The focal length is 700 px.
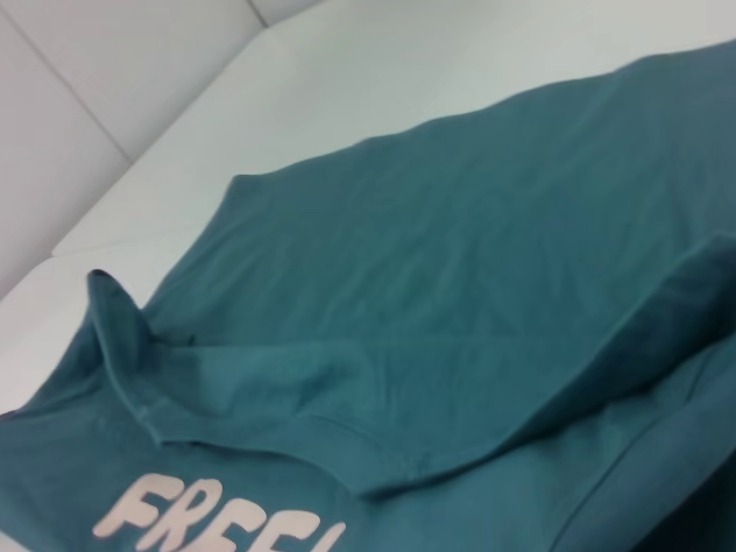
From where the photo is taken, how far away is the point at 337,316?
44.6 centimetres

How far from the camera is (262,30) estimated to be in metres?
1.307

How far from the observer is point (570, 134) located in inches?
18.64

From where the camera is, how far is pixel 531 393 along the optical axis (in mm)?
319

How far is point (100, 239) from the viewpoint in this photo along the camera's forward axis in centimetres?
88.8

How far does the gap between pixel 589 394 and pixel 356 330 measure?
0.160 metres

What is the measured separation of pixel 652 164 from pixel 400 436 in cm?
21.2

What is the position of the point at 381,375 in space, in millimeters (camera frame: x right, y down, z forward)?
(7, 53, 376)

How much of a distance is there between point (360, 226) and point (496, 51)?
0.797ft

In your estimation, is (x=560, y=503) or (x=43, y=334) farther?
(x=43, y=334)

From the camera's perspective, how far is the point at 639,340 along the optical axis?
0.300 meters

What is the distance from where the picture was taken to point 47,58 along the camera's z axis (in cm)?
102.4

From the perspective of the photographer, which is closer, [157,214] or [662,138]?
[662,138]

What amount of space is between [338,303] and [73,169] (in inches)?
29.08

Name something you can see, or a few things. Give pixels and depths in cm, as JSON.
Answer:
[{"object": "blue shirt", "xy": [487, 230], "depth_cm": 43.6}]

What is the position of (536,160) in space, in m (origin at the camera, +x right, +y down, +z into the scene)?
(0.112, -0.077, 0.471)

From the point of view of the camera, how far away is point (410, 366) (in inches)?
14.59

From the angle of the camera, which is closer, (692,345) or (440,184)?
(692,345)
